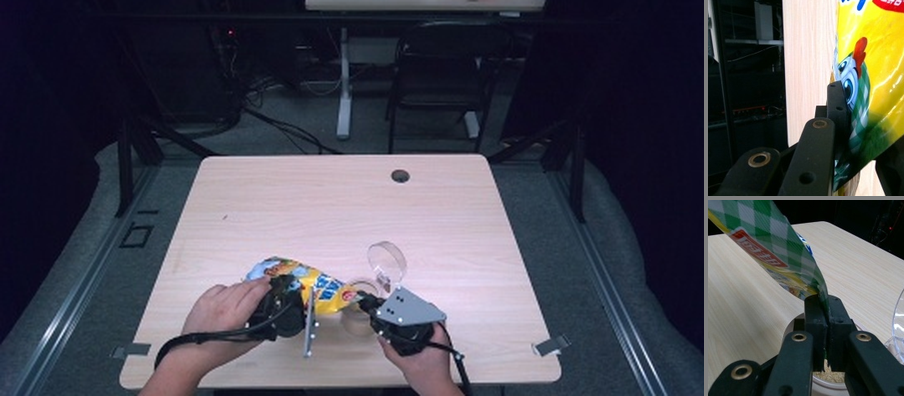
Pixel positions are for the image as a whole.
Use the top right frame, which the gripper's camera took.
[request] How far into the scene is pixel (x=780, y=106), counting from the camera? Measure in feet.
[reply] Approximately 6.9 feet
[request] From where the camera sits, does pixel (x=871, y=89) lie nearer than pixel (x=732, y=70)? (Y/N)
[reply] Y
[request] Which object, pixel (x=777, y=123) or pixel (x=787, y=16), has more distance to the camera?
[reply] Pixel (x=777, y=123)
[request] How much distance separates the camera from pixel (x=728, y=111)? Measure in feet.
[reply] Approximately 3.7 feet
